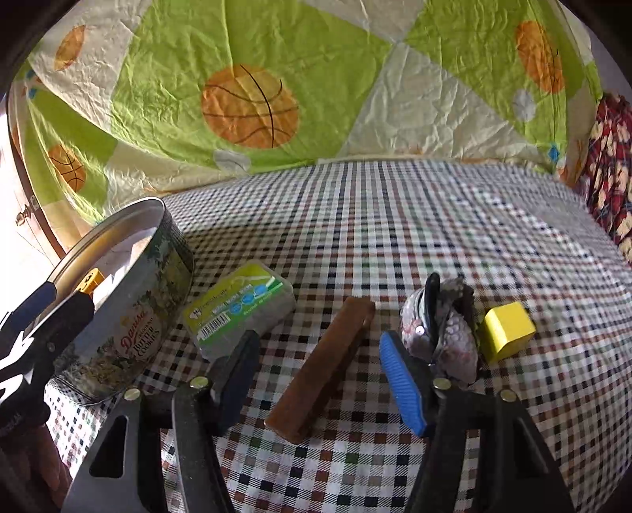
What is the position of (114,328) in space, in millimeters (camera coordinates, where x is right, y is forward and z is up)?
(-148, 126, -41)

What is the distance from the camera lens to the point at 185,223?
33.1 centimetres

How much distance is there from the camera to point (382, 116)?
1.039ft

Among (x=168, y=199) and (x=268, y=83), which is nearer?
(x=268, y=83)

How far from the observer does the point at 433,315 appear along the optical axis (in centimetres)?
12.7

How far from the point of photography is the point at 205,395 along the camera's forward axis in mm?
66

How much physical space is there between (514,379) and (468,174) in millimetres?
318

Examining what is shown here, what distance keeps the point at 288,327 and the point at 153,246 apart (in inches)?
5.10

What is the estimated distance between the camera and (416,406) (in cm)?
6.5

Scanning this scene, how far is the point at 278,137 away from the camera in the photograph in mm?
349

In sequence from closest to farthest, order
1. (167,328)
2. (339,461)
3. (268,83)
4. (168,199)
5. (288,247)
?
(339,461), (167,328), (288,247), (268,83), (168,199)

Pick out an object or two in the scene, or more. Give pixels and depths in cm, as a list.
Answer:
- green-lidded box [241, 308]: 16.4 cm
- brown bar [327, 362]: 13.0 cm
- round cookie tin [130, 327]: 14.0 cm
- speckled clip [442, 327]: 12.3 cm
- yellow block [505, 331]: 11.4 cm
- checked cloth [395, 220]: 25.0 cm

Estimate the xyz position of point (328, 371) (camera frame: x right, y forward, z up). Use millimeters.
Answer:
(5, 128, -55)

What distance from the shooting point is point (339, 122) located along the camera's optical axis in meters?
0.33

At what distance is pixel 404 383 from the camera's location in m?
0.08

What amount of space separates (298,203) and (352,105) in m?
0.18

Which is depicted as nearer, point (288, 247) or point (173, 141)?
point (288, 247)

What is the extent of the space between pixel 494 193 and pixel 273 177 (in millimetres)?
352
